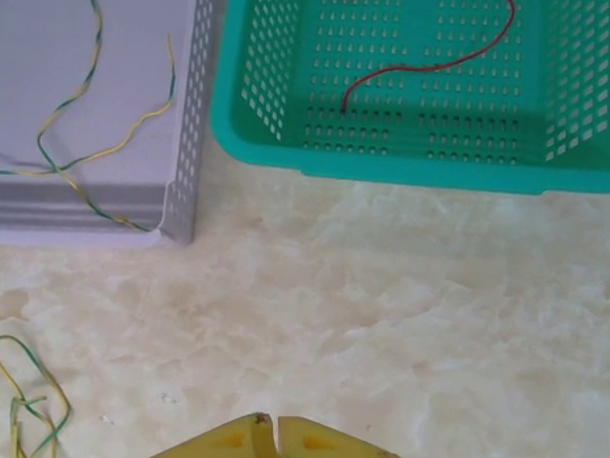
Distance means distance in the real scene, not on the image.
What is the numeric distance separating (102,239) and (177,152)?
76mm

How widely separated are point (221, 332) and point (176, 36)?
0.26 m

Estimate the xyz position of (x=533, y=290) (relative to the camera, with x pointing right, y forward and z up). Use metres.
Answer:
(0.168, 0.388, -0.046)

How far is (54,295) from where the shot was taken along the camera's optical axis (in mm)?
412

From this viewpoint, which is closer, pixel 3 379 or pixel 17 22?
pixel 3 379

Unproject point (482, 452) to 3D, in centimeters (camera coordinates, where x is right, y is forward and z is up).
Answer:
(12.5, 36.4, -15.7)

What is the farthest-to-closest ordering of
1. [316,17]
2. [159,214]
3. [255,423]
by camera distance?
[316,17] > [159,214] > [255,423]

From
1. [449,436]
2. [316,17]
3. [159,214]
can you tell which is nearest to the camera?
[449,436]

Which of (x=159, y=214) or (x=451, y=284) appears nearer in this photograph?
(x=451, y=284)

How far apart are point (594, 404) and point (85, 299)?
0.39m

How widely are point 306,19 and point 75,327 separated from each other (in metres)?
0.32

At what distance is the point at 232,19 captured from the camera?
13.33 inches

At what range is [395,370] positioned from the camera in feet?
1.25

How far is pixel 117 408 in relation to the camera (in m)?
0.39

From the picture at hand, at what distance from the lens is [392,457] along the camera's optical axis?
7.5cm

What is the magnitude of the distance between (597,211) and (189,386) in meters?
0.34

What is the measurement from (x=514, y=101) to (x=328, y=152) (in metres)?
0.19

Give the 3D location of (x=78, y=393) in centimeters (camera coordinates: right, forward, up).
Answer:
(-18.0, 39.2, -13.0)

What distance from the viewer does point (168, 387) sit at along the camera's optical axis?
38.9 centimetres

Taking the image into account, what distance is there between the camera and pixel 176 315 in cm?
40.2

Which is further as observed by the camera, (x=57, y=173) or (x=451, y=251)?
(x=57, y=173)

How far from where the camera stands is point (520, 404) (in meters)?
0.37

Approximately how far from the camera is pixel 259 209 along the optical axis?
16.44 inches
